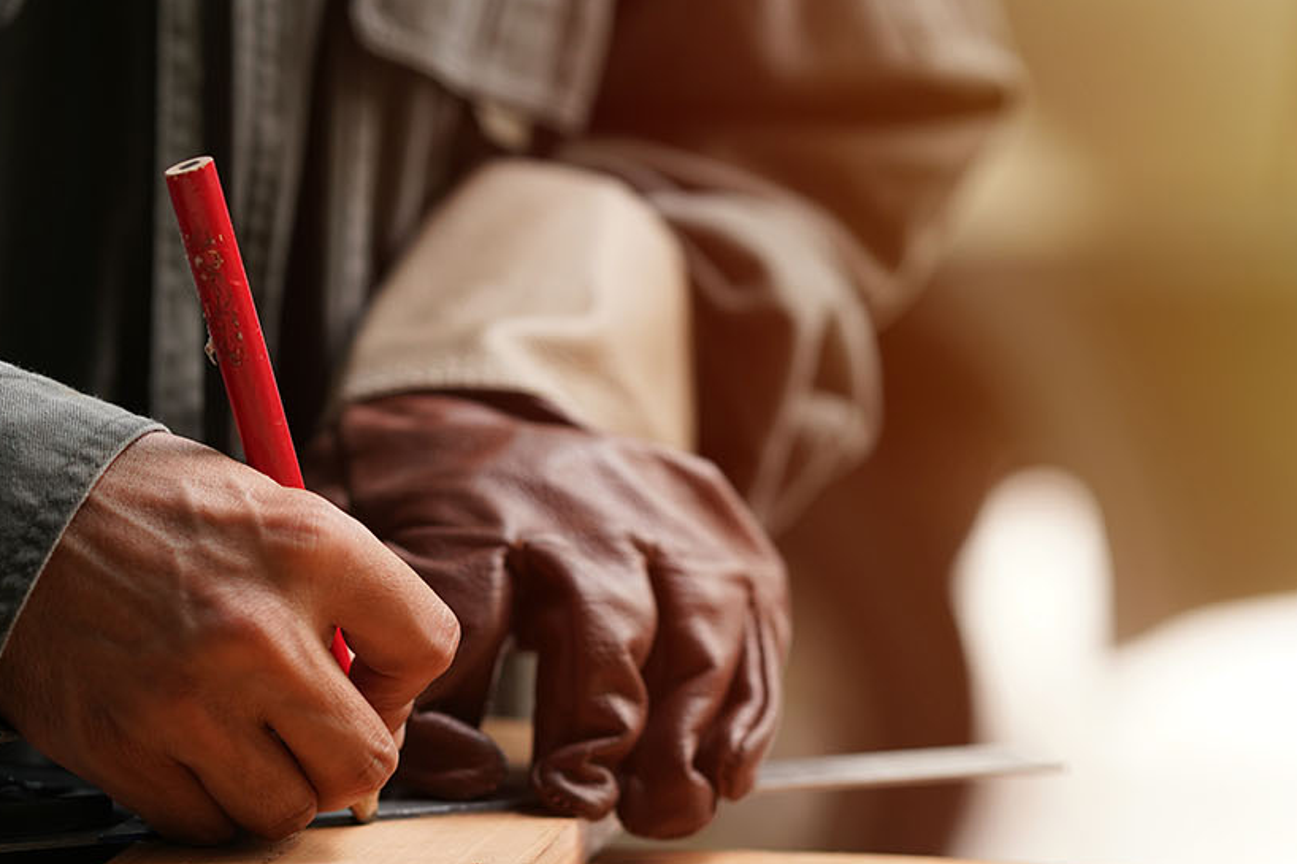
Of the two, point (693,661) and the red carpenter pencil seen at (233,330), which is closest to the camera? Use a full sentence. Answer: Between the red carpenter pencil seen at (233,330) and point (693,661), the nearer to the camera turns out to be the red carpenter pencil seen at (233,330).
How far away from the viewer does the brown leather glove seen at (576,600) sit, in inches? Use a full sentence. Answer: The camera is separated from the brown leather glove seen at (576,600) by 27 inches.
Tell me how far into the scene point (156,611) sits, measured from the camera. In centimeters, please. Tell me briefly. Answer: Point (156,611) appears at a camera distance of 58 centimeters.
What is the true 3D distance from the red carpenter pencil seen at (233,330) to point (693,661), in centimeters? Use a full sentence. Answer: From the red carpenter pencil seen at (233,330) to point (693,661) it is 16 centimeters.
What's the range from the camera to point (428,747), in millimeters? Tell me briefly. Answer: The depth of point (428,747) is 688 millimeters.
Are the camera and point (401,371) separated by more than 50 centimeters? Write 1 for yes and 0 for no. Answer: 1
